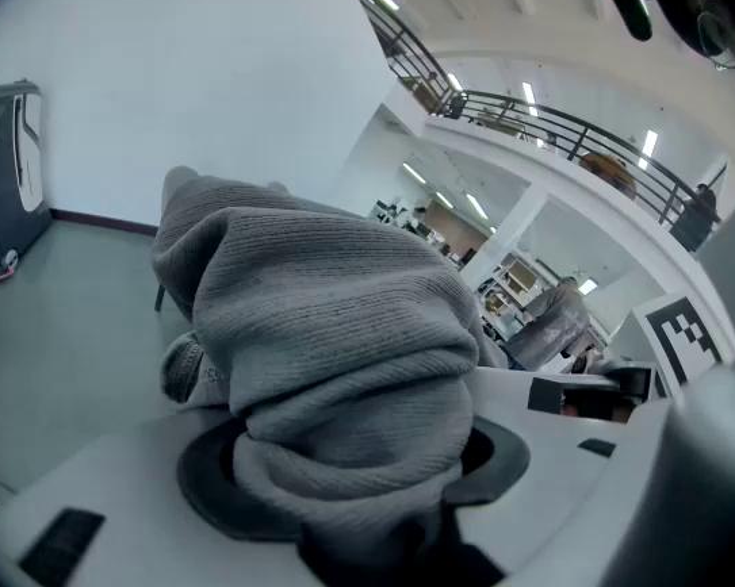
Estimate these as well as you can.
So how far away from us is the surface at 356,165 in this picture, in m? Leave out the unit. 4.26
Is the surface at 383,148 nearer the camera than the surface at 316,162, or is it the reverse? surface at 316,162
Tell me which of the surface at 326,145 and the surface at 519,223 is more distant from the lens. surface at 519,223
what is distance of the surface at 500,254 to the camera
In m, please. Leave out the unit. 2.27
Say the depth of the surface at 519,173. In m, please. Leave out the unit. 2.03
